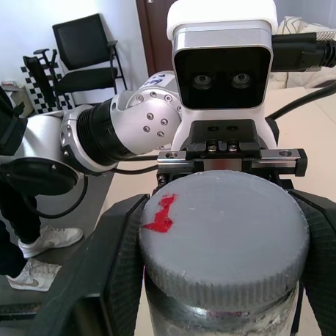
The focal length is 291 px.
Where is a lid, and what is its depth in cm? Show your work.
Location: (222, 235)
Edges: (140, 240), (308, 240)
Apparent span = 308 - 140 = 168 px
Physical span ≈ 4.4 cm
Distance = focal length * physical span / apparent span = 291 * 4.4 / 168 = 7.6 cm
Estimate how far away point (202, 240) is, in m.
0.073
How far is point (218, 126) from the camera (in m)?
0.148
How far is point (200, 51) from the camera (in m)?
0.112
